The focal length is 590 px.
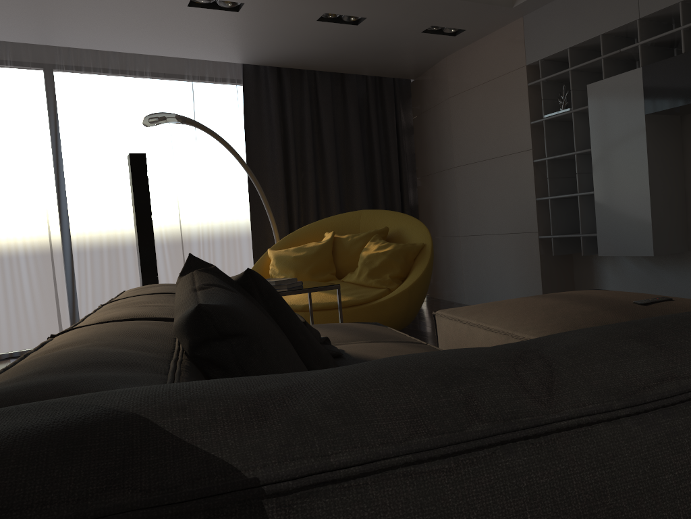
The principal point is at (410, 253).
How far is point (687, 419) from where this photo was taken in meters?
0.50

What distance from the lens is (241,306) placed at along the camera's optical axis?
0.99 meters

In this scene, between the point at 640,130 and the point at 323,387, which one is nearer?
the point at 323,387

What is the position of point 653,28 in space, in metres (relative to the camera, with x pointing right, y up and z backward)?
(1.66, 1.54, -4.06)

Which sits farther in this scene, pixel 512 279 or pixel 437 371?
pixel 512 279

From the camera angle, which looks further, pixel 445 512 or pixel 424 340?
pixel 424 340

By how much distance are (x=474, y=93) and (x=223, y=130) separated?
2559 millimetres

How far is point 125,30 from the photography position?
455 centimetres

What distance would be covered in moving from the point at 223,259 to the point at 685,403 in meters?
5.87

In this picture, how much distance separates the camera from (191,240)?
19.2ft

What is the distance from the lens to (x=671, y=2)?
12.4 ft

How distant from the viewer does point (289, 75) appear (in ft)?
19.8

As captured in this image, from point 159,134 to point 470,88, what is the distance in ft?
9.85

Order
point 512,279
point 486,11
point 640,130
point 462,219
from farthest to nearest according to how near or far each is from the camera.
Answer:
point 462,219 → point 512,279 → point 486,11 → point 640,130

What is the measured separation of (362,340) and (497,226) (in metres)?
3.51

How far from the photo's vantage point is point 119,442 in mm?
401

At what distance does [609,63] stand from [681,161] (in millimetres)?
877

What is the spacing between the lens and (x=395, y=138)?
6.73 meters

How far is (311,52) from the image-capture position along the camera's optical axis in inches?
215

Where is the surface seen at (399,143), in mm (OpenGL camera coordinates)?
(-132, 1261, -6817)

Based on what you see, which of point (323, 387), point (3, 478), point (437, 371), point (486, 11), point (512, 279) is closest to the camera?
point (3, 478)

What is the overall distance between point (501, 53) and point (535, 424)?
5.18 meters

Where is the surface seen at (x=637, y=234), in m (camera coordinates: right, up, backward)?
(1.59, 0.14, -4.15)
